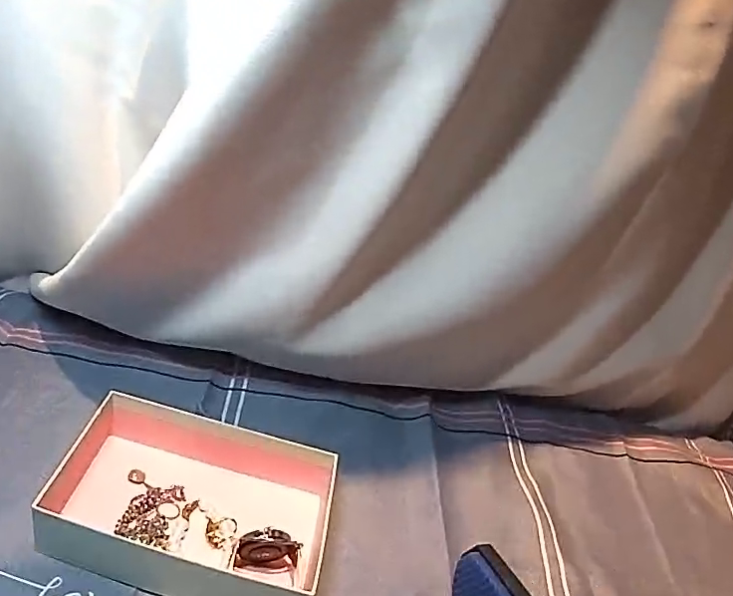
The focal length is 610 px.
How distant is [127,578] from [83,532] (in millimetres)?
47

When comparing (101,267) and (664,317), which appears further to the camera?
(664,317)

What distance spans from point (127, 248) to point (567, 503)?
1.550 ft

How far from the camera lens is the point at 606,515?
1.849ft

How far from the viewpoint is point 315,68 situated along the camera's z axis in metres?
0.37

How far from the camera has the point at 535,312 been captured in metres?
0.58

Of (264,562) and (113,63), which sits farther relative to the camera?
(113,63)

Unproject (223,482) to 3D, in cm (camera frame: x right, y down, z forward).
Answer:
(-11.6, 15.3, 48.2)

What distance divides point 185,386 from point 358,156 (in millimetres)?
294

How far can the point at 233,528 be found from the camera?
439 millimetres

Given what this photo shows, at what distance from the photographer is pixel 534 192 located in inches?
19.73

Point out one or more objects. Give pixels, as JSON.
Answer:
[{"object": "dark beaded chain", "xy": [151, 514]}]

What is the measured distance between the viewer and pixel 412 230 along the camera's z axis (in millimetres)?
503

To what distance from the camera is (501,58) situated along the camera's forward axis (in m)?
0.44

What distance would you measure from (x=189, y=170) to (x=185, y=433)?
0.723 ft

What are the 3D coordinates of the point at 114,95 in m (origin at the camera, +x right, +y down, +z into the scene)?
(-0.229, -0.200, 0.527)

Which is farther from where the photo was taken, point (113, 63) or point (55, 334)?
point (55, 334)

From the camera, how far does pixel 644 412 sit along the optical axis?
739 mm
